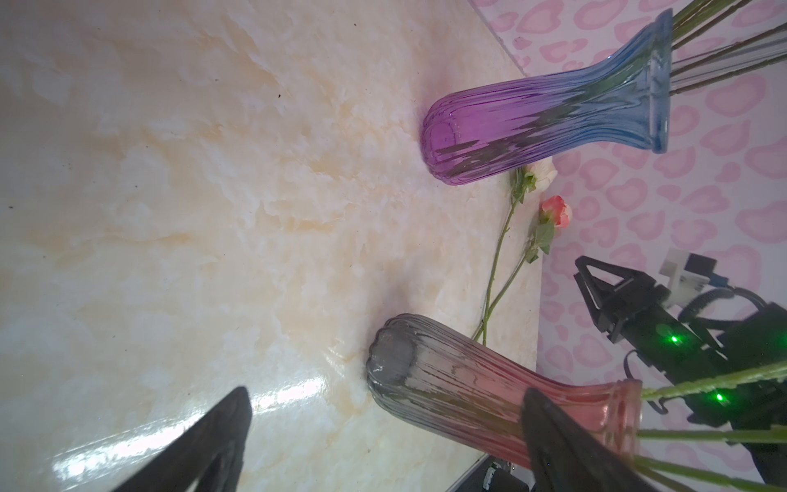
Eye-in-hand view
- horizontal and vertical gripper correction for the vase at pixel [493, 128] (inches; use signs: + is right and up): [4.9, 2.4]
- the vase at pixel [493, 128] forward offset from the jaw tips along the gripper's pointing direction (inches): 10.2
